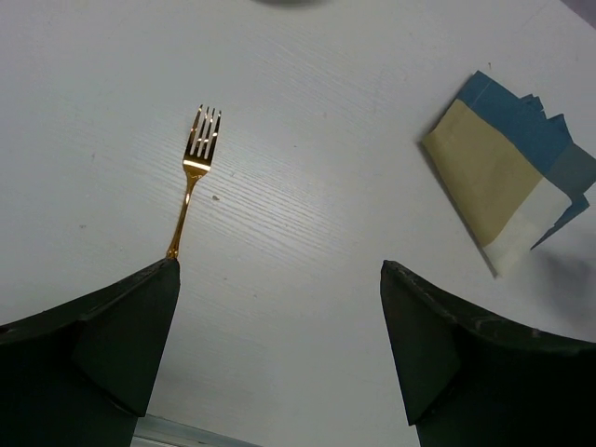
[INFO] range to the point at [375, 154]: 16.5 inches.
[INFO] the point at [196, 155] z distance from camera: 14.0 inches.
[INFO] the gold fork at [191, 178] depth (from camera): 13.9 inches.
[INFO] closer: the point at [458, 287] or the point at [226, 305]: The point at [226, 305].
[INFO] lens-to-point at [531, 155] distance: 17.8 inches.
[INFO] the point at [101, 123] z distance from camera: 13.1 inches.
